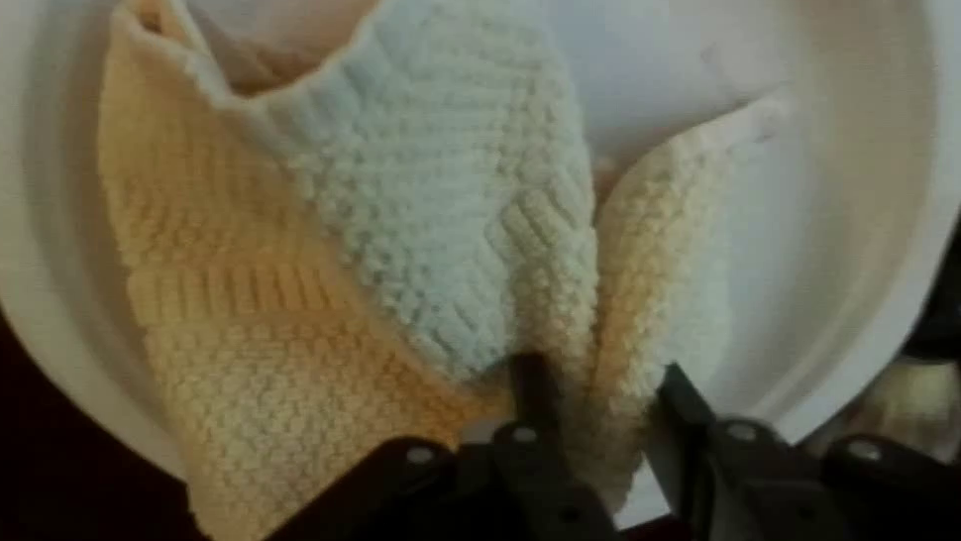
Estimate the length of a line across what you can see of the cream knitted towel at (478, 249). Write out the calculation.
True span ≈ 13.6 cm
Endpoints: (122, 257), (711, 245)
Span in the image = √((711 − 122)² + (257 − 245)²) = 589 px
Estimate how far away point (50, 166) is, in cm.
18.0
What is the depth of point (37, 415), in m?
0.27
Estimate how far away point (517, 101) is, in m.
0.15
